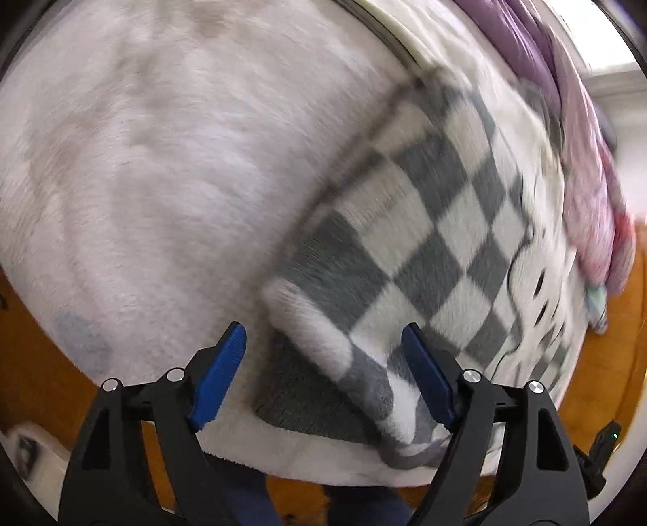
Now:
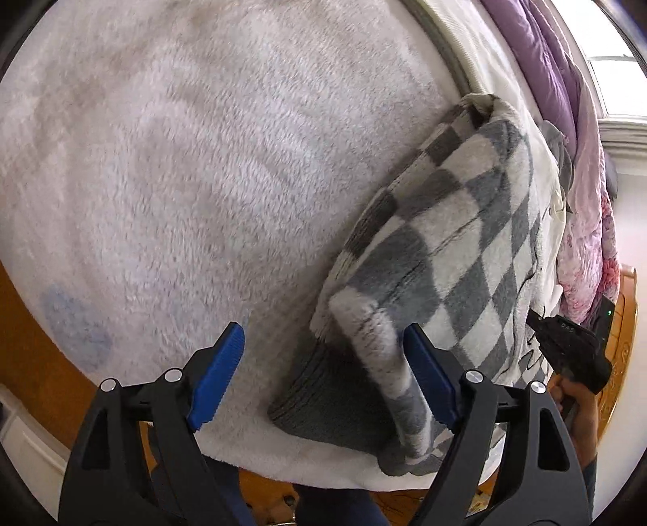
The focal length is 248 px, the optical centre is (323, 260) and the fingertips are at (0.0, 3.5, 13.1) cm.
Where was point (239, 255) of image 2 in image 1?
[202, 263]
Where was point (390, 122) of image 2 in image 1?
[329, 117]
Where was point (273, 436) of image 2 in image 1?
[265, 430]
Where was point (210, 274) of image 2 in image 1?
[181, 283]
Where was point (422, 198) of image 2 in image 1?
[351, 180]
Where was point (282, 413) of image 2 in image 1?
[261, 405]
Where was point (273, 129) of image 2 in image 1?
[216, 151]
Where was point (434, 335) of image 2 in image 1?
[389, 317]
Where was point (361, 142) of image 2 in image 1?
[301, 142]
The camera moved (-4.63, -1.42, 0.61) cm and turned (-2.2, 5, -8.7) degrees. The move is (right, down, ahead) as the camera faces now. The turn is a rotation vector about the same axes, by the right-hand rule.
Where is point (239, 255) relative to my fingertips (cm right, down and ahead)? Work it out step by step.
In image 1: (202, 263)
Lens distortion: too large to triangulate
Estimated depth ~ 14.4 cm
Right of the camera ~ -5.1 cm
Down from the camera ~ -0.3 cm
Offset = (right, down, depth) - fingertips = (-5.1, -0.3, 14.4) - (0.0, 3.5, 13.1) = (-5.1, -3.8, 1.3) cm
Between the fingers? no
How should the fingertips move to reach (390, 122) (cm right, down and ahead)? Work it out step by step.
In image 1: (329, 117)
Lens distortion: too large to triangulate
Estimated depth ~ 16.9 cm
Right of the camera ~ 5.2 cm
Down from the camera ~ -10.9 cm
Offset = (right, down, depth) - fingertips = (5.2, -10.9, 16.9) - (0.0, 3.5, 13.1) = (5.2, -14.4, 3.8) cm
Between the fingers? no
